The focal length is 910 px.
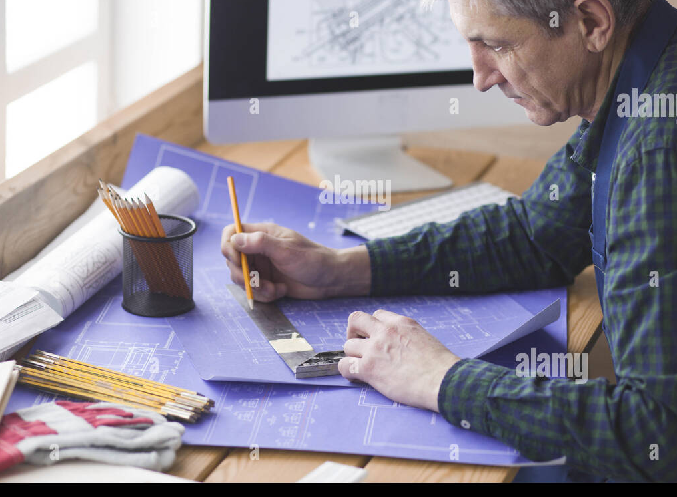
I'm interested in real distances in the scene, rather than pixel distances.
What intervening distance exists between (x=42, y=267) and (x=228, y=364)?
0.30 meters

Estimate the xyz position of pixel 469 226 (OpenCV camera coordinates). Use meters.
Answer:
(0.19, -0.03, 1.32)

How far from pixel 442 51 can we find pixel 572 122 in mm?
439

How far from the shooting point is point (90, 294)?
1178mm

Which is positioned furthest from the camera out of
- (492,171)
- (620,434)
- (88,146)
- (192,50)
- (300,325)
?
(192,50)

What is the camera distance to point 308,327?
115 centimetres

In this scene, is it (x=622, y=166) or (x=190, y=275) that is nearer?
(x=622, y=166)

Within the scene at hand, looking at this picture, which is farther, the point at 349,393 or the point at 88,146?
the point at 88,146

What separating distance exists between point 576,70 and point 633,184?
0.19 metres

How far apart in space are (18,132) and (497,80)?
5.71 ft

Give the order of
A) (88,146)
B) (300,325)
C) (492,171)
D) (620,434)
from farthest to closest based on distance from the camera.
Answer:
1. (492,171)
2. (88,146)
3. (300,325)
4. (620,434)

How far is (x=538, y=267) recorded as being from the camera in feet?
4.24

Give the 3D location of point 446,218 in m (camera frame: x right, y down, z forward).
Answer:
(0.18, -0.05, 1.48)

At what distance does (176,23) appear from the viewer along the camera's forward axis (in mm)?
2419

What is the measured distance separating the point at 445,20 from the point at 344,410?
88cm

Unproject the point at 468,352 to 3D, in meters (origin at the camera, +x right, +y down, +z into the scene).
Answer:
(0.16, 0.13, 1.09)

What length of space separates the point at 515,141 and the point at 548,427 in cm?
118

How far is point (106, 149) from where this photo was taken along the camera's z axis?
1.53 meters

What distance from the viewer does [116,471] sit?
2.78 ft

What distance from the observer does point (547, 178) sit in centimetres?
129

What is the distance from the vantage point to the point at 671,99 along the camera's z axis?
3.04 feet

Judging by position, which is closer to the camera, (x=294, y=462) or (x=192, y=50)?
(x=294, y=462)

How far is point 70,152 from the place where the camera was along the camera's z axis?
1.44m
